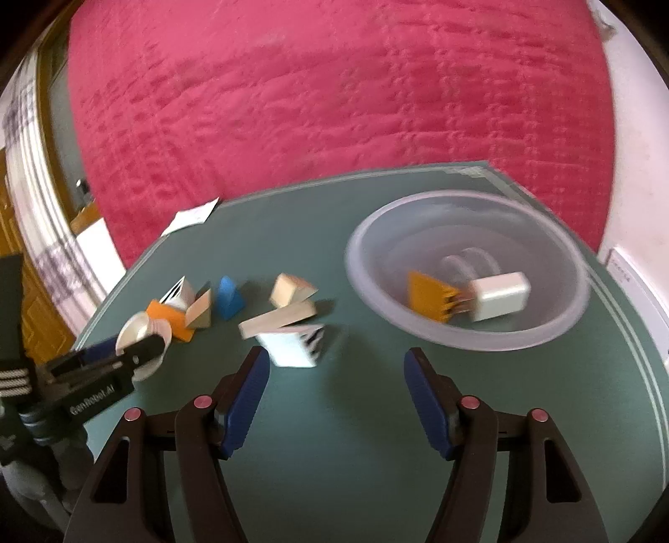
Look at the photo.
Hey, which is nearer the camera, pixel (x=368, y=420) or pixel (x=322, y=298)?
pixel (x=368, y=420)
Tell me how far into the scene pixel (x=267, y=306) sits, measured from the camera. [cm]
24.3 centimeters
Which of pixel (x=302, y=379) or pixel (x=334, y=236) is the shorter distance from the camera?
pixel (x=302, y=379)
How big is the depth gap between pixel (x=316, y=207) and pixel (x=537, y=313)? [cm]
24.3 centimeters
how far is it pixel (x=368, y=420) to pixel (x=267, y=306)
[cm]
14.7 centimeters
